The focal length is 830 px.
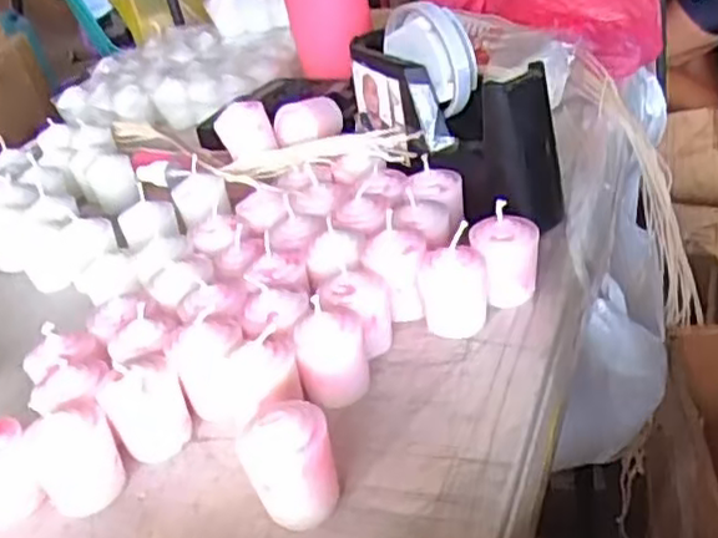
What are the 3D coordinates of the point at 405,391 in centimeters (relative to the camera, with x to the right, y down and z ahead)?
(2.4, 6.3, 42.3)

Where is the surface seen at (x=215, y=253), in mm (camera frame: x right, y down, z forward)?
(-88, -10, 513)

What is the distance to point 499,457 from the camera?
37.4 centimetres

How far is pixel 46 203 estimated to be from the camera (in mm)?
635

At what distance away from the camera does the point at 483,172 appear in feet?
1.695

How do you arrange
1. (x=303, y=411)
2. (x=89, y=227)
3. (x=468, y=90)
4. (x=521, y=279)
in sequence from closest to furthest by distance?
(x=303, y=411), (x=521, y=279), (x=468, y=90), (x=89, y=227)

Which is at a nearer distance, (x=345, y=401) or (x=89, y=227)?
(x=345, y=401)

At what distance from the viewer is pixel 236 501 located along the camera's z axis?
0.382 m

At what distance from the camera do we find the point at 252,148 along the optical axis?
60.8cm

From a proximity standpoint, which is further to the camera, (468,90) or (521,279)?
(468,90)

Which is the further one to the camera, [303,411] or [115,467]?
[115,467]

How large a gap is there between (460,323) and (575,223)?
111 millimetres

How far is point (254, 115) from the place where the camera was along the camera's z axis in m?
0.614

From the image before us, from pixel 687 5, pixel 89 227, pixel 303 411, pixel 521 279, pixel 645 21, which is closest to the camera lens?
pixel 303 411

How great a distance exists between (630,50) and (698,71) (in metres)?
1.085

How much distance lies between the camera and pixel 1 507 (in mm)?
398

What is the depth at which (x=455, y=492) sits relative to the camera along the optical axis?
36.0 centimetres

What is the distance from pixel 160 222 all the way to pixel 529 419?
1.051ft

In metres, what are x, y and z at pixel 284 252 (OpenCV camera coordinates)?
(-0.044, -0.010, 0.497)

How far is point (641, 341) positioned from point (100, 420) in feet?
1.142

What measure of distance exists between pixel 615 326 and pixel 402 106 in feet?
0.674

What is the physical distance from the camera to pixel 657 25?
72.2 centimetres

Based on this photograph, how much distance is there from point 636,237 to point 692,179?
826mm
